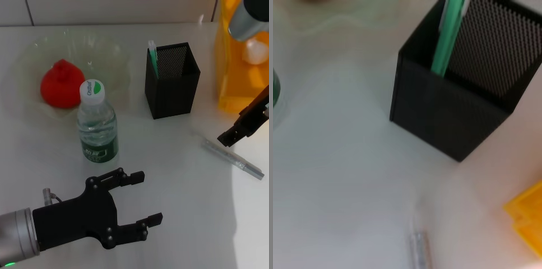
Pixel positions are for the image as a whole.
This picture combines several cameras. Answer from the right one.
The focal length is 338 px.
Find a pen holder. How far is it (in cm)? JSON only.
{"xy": [463, 95], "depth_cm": 19.2}
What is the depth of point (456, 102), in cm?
20.4
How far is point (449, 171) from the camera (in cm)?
28.1
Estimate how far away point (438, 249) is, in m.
0.260
